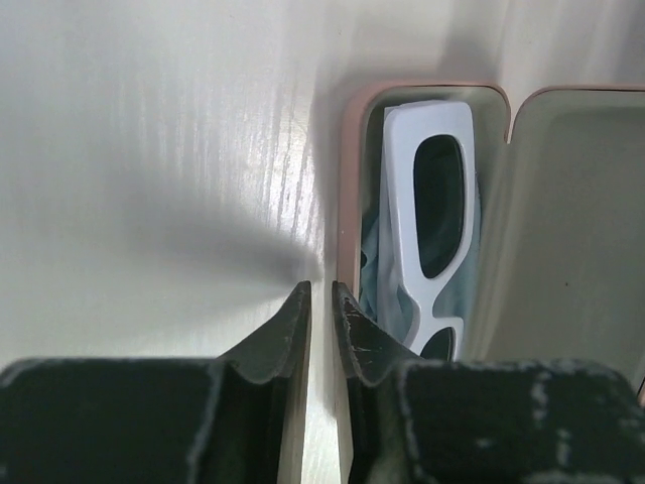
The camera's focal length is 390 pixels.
point (77, 305) range from camera: 12 cm
depth reading for point (543, 178): 18 cm
less depth (point (70, 52) vs point (246, 77)): point (70, 52)
